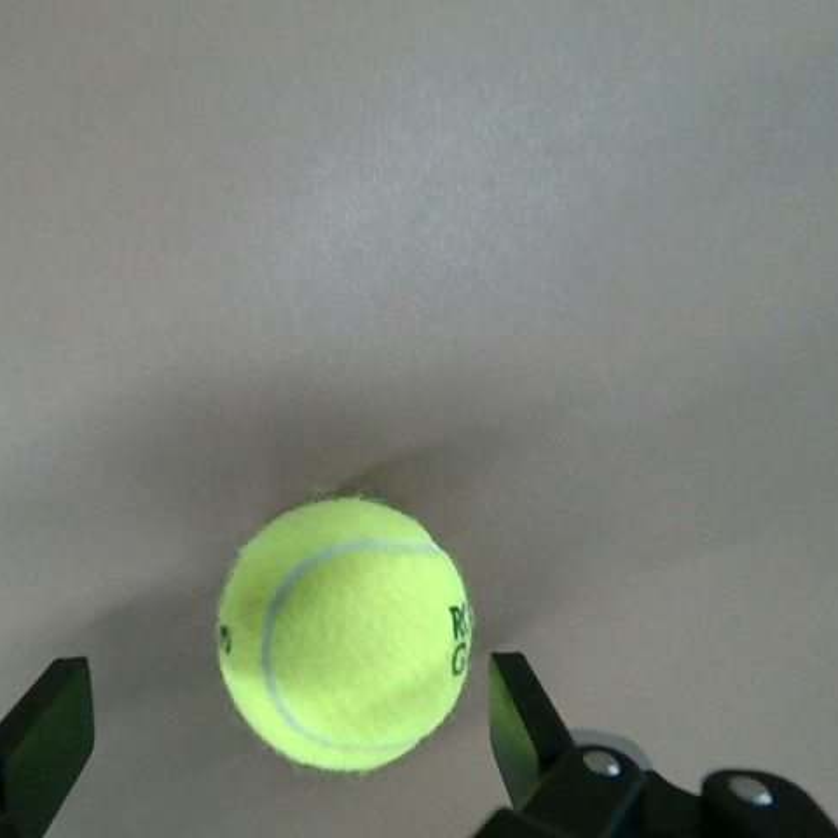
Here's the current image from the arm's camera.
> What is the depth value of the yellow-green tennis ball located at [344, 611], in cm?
Somewhere near 15.7 centimeters.
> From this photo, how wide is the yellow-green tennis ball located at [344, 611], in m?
Somewhere near 0.064 meters.
